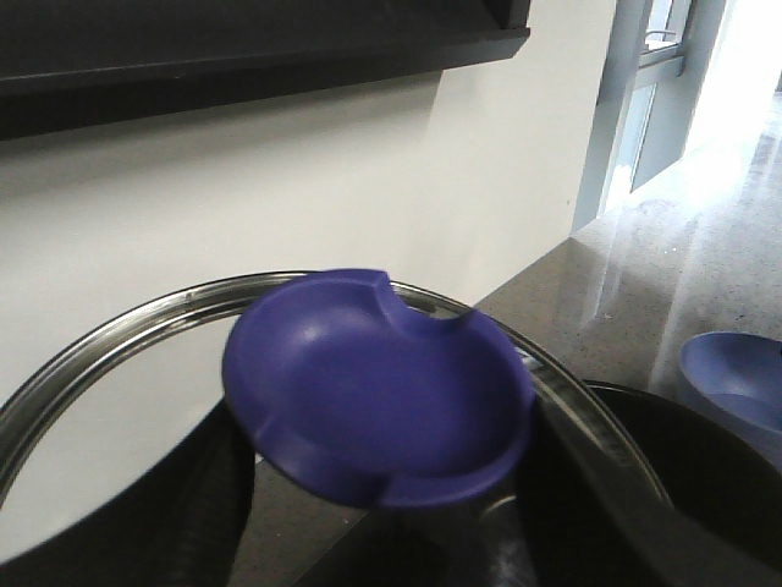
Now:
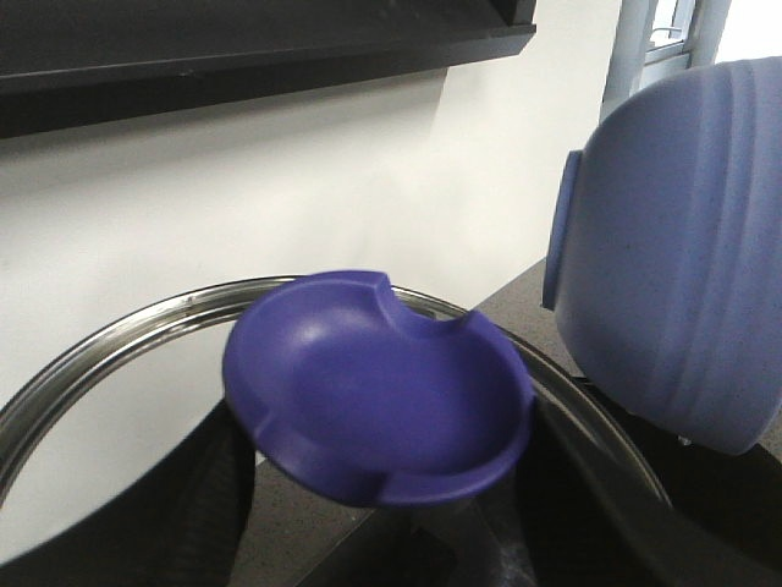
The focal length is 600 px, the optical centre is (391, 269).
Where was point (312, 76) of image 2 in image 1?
[306, 79]
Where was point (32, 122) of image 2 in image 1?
[24, 125]
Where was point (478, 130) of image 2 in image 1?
[472, 132]
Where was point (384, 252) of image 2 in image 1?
[378, 254]
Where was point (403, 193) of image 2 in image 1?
[397, 195]
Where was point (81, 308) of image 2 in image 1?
[73, 310]
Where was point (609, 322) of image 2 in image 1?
moved
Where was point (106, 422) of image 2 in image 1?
[99, 424]
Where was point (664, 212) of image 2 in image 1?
moved
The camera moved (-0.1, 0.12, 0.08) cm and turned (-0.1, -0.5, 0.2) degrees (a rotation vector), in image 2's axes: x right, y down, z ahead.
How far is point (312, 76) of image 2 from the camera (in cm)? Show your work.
Same point in image 1: (306, 79)
Lens distortion: small
Without the rotation = (306, 79) rotated by (0.1, 0.5, -0.2) degrees = (311, 78)
Disparity in y = 78 - 76 = 2 px, too small to triangulate
Estimated depth: about 32.3 cm
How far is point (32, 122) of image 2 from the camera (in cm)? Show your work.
Same point in image 1: (24, 125)
Lens distortion: small
Without the rotation = (24, 125) rotated by (0.1, 0.5, -0.2) degrees = (31, 126)
Disparity in y = 126 - 122 = 4 px, too small to triangulate
Estimated depth: about 22.2 cm
